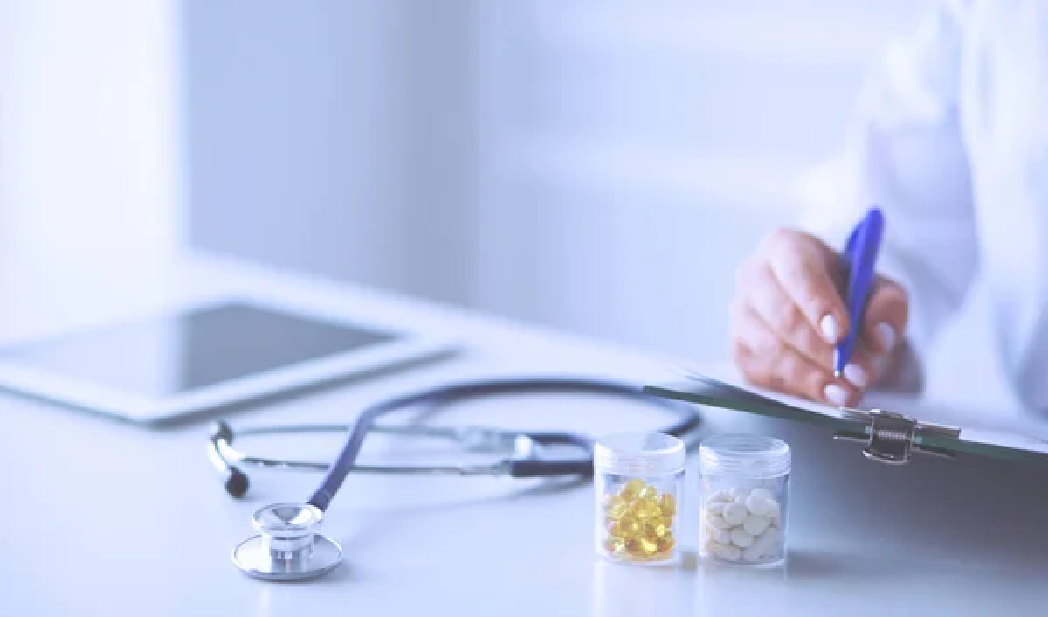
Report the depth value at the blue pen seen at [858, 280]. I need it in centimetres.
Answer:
129
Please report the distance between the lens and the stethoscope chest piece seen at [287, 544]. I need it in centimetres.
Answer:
110
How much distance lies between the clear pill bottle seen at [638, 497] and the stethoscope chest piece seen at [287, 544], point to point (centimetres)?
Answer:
17
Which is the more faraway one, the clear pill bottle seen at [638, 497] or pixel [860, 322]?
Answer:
pixel [860, 322]
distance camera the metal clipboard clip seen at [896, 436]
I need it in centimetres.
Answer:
114
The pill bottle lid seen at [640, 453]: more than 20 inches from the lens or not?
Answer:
yes
